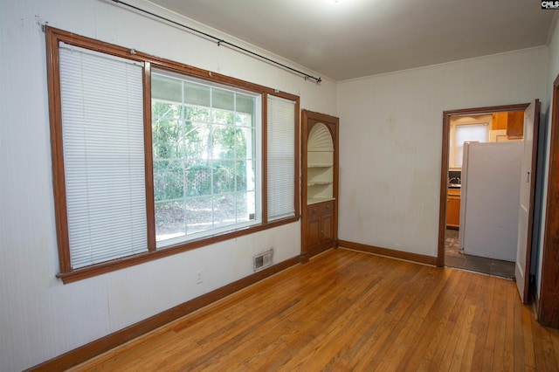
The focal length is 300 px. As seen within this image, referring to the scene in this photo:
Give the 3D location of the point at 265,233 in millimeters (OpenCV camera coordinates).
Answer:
(-179, 591, 3721)

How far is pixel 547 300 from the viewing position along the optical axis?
105 inches

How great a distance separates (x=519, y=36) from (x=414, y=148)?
66.8 inches

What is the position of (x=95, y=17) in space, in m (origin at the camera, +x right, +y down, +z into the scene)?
(-1.33, -1.23, 2.17)

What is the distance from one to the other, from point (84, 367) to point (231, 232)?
5.32 feet

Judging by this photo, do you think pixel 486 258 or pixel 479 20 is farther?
pixel 486 258

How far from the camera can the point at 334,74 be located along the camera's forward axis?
15.0 feet

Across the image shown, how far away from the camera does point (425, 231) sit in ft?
14.1

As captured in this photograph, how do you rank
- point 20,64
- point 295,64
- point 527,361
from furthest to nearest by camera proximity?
point 295,64, point 527,361, point 20,64

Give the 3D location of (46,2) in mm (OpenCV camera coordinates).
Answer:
(-1523, -1203, 1959)

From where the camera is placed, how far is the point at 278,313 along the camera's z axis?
292 cm

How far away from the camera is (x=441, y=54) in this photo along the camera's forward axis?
368 cm

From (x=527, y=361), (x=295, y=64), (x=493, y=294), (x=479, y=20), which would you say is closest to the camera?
(x=527, y=361)

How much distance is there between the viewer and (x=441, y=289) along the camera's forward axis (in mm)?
3477

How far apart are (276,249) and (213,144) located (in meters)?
1.62

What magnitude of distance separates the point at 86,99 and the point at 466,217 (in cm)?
516

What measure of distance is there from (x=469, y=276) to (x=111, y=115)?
4.40 meters

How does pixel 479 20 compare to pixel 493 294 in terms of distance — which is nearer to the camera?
pixel 479 20

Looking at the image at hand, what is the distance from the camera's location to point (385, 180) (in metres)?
4.64

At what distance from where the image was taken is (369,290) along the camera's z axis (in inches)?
136

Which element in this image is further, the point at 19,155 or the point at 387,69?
the point at 387,69

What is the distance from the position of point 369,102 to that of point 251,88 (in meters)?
2.18

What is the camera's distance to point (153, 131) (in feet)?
8.66
